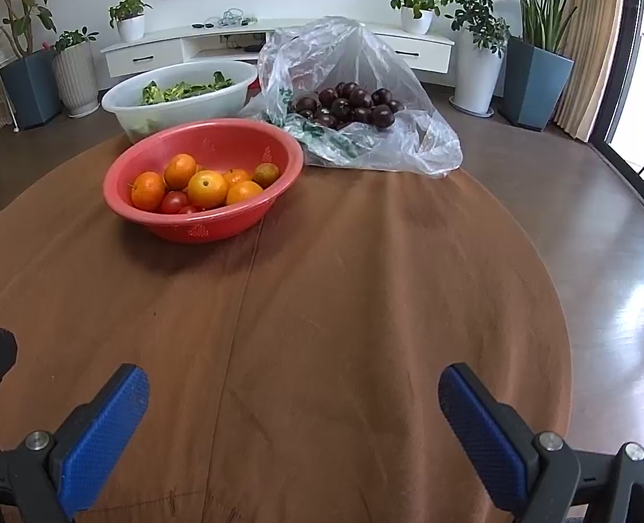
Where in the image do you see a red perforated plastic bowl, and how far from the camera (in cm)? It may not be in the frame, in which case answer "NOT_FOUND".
(199,226), 27.1 cm
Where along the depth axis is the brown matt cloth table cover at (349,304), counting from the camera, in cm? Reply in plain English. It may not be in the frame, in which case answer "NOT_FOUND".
That's 27.1 cm.
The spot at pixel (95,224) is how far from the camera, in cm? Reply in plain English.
About 32.5 cm.
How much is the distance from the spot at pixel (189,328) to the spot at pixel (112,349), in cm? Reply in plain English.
approx 6.4 cm
